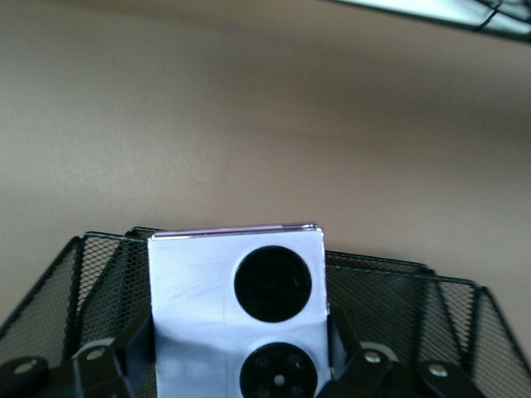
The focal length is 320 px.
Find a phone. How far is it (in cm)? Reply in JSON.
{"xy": [236, 311], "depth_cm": 13.5}
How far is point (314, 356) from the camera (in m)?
0.13
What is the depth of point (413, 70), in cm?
27.1
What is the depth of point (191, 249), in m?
0.14
